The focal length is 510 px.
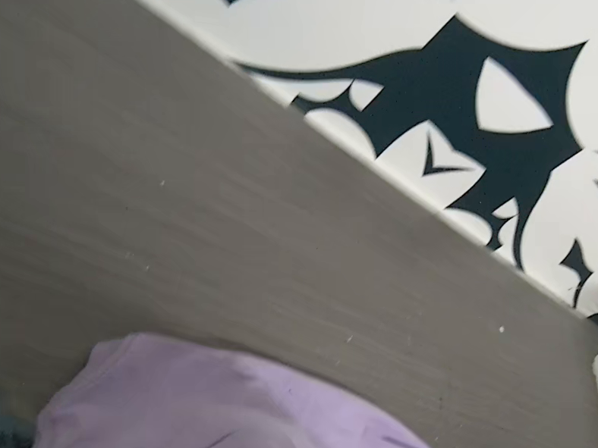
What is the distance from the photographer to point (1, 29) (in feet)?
1.43

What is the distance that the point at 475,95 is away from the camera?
1.843ft

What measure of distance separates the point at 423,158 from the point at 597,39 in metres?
0.23

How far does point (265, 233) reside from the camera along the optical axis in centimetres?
48.2

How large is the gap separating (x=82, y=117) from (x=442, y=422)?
40.6cm

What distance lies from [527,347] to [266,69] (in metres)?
0.46

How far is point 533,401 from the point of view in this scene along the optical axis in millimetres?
598

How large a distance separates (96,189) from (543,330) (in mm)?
590

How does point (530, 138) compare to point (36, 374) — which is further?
point (530, 138)

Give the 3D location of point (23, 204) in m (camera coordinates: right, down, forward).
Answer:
(-0.173, -0.008, 0.383)

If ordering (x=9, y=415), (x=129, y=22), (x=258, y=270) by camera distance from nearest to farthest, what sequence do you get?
(x=9, y=415) < (x=258, y=270) < (x=129, y=22)

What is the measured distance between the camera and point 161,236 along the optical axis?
42.4 cm

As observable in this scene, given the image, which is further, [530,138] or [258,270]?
[530,138]

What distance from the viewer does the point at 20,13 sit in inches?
17.69

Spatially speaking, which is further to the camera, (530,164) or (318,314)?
(530,164)

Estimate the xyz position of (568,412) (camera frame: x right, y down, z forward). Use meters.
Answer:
(0.377, 0.246, 0.631)

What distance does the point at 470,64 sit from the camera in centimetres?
53.9

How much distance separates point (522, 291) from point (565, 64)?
1.019 feet

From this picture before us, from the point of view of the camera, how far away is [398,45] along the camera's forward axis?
54.0cm

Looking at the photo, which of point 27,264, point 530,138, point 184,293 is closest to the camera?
point 27,264

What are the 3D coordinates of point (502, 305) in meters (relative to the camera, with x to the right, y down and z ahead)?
(0.279, 0.102, 0.649)

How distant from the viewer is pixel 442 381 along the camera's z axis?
20.58 inches

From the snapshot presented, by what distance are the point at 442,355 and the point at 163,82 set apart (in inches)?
14.60
